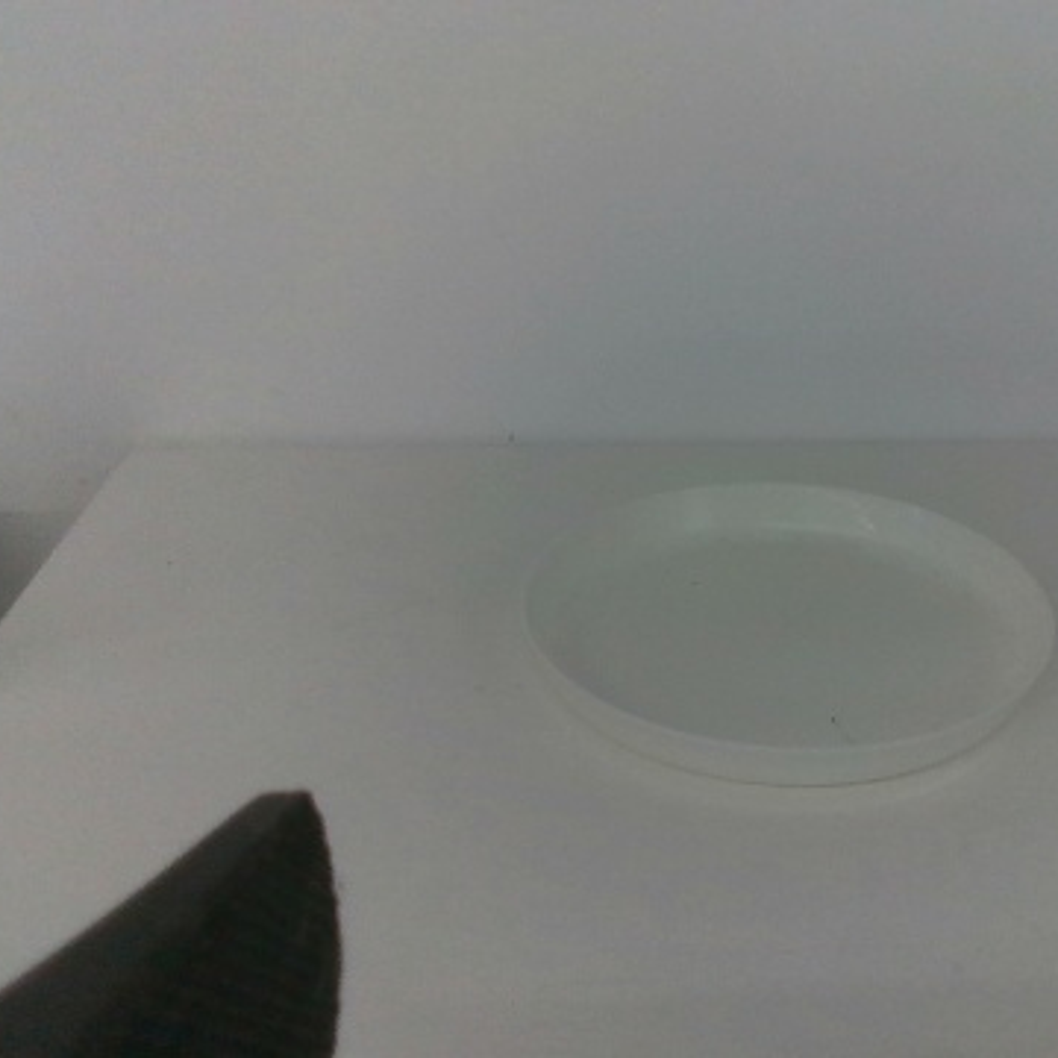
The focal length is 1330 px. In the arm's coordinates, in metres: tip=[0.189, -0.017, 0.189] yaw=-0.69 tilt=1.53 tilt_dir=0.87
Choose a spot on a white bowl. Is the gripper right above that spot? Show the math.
White bowl: at (792, 624)
Spot straight below the gripper: below the image
Gap right in the image ≈ 0.036 m
Gap up in the image ≈ 0.332 m
Image right, in the arm's axes = (cos(yaw), sin(yaw)) = (cos(-0.69), sin(-0.69)) = (0.771, -0.637)
Image up, in the arm's axes = (-sin(yaw), cos(yaw)) = (0.637, 0.771)
Move = gap right × image right + gap up × image up = 0.036 × (0.771, -0.637) + 0.332 × (0.637, 0.771) = (0.239, 0.233) m
New position = tip + move = (0.189, -0.017) + (0.239, 0.233) = (0.428, 0.216) m
Distance to move = √(0.239² + 0.233²) = 0.334 m
Lined up (within 0.02 m)? 0.334 ≥ 0.02, so no
